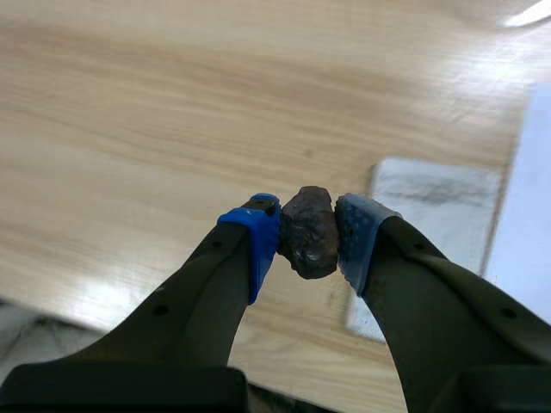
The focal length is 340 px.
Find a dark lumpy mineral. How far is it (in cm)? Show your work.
Pixel: (308, 234)
Endpoints: (308, 187), (308, 278)
Size in pixels = 278 − 187 = 91 px
Physical size ≈ 3.6 cm
Distance from the camera = focal length × physical size / size in pixels = 340 × 3.6 / 91 = 13.5 cm
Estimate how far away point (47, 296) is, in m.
0.241
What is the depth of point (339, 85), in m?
0.198
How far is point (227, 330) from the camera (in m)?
0.100
